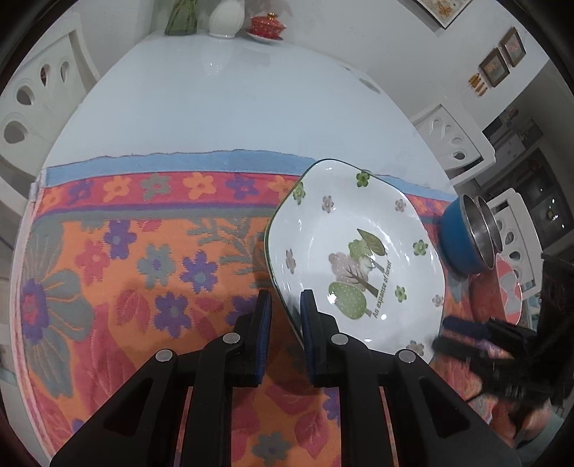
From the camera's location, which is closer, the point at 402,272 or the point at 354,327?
the point at 354,327

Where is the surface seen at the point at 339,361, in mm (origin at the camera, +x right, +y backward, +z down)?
(20, -71, 44)

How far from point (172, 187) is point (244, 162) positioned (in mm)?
70

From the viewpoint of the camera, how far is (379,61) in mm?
585

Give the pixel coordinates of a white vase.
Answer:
[224,15]

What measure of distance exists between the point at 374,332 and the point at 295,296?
0.275 feet

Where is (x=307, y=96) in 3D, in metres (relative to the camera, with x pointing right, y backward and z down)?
(0.040, -0.323, -0.249)

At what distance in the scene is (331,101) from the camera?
0.348 m

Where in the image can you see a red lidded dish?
[267,23]

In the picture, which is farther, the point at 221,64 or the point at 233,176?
the point at 221,64

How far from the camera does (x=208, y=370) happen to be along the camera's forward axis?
6.0cm

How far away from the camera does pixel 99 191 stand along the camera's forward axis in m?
0.128

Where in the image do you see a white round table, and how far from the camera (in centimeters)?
(222,100), 23.6 centimeters

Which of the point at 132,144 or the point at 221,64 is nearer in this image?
the point at 132,144

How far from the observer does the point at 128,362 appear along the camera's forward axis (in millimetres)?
94

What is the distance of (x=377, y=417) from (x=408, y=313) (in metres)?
0.174

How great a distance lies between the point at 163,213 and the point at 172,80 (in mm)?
242

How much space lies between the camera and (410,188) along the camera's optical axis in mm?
300

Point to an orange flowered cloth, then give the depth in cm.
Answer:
(143, 269), 12.2 cm

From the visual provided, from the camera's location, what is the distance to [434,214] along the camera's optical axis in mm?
296

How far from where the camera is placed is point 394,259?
0.203 m
